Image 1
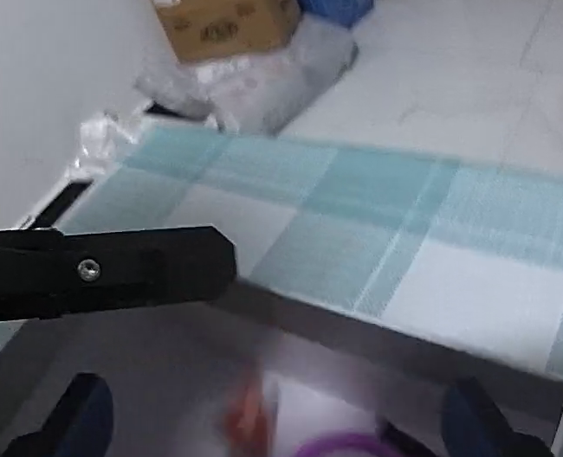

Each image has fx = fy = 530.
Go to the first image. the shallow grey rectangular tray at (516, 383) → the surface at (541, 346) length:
71 mm.
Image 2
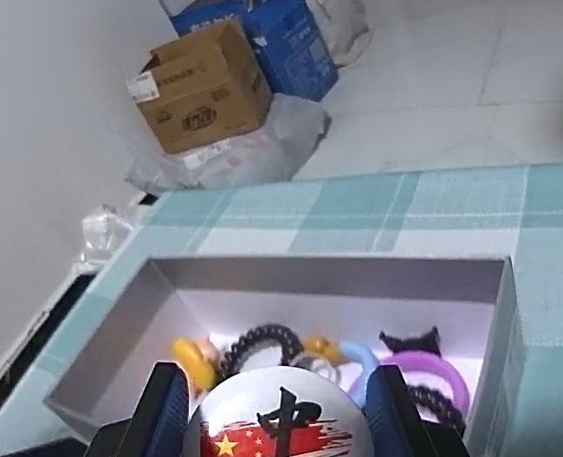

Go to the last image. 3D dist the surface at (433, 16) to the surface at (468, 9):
122 mm.
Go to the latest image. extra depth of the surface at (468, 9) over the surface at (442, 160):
542 mm.
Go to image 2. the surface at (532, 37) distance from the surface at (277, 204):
1243 mm.
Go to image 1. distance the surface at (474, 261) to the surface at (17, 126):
980 mm.
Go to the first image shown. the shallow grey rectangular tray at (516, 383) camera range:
120 mm.
